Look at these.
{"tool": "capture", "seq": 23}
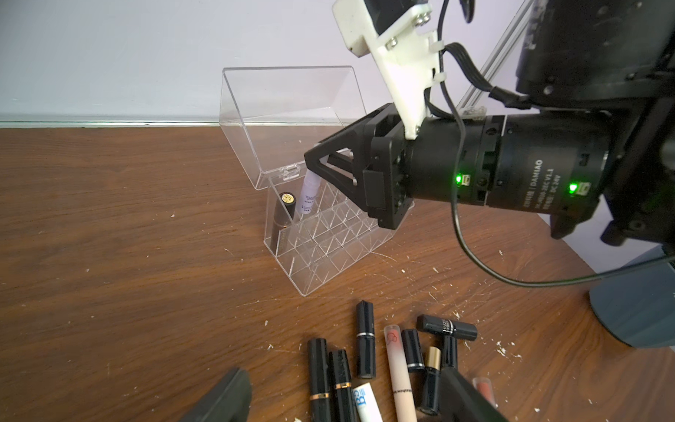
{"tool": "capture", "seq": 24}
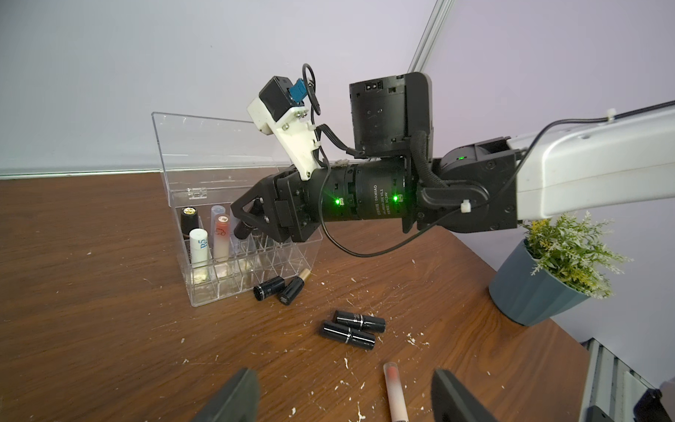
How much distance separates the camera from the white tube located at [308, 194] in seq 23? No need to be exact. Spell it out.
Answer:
twenty-nine centimetres
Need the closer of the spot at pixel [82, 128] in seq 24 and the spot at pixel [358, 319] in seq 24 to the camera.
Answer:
the spot at pixel [358, 319] in seq 24
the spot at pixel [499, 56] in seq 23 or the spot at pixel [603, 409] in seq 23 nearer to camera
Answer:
the spot at pixel [603, 409] in seq 23
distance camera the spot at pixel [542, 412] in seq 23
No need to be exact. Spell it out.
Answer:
twenty-eight centimetres
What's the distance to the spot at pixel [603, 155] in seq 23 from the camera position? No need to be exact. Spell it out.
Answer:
thirteen centimetres
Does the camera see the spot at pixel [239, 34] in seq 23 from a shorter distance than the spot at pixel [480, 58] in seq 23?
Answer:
yes
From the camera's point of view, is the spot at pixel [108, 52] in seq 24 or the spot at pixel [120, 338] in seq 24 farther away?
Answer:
the spot at pixel [108, 52] in seq 24
